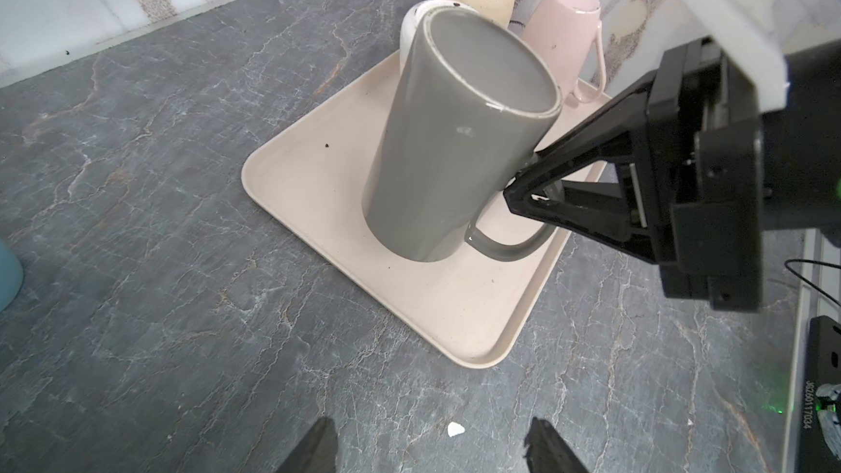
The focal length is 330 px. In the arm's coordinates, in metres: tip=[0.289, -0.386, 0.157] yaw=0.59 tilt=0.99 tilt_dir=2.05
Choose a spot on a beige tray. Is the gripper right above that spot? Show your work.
Beige tray: pixel (465, 300)
Where the gripper would land: (395, 441)
Gap right in the image ≈ 0.054 m
Gap up in the image ≈ 0.096 m
Image right, in the arm's axes = (cos(yaw), sin(yaw)) = (cos(0.59), sin(0.59)) = (0.831, 0.556)
Image up, in the arm's axes = (-sin(yaw), cos(yaw)) = (-0.556, 0.831)
Move = gap right × image right + gap up × image up = 0.054 × (0.831, 0.556) + 0.096 × (-0.556, 0.831) = (-0.009, 0.110) m
New position = tip + move = (0.289, -0.386) + (-0.009, 0.110) = (0.280, -0.276) m
Length of the move = √((-0.009)² + 0.110²) = 0.110 m
Lined up (within 0.02 m)? 0.110 ≥ 0.02, so no
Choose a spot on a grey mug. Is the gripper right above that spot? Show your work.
Grey mug: pixel (475, 110)
Where the gripper would land: (395, 441)
Gap right in the image ≈ 0.015 m
Gap up in the image ≈ 0.108 m
Image right, in the arm's axes = (cos(yaw), sin(yaw)) = (cos(0.59), sin(0.59)) = (0.831, 0.556)
Image up, in the arm's axes = (-sin(yaw), cos(yaw)) = (-0.556, 0.831)
Move = gap right × image right + gap up × image up = 0.015 × (0.831, 0.556) + 0.108 × (-0.556, 0.831) = (-0.048, 0.098) m
New position = tip + move = (0.289, -0.386) + (-0.048, 0.098) = (0.241, -0.288) m
Length of the move = √((-0.048)² + 0.098²) = 0.109 m
Lined up (within 0.02 m)? 0.109 ≥ 0.02, so no
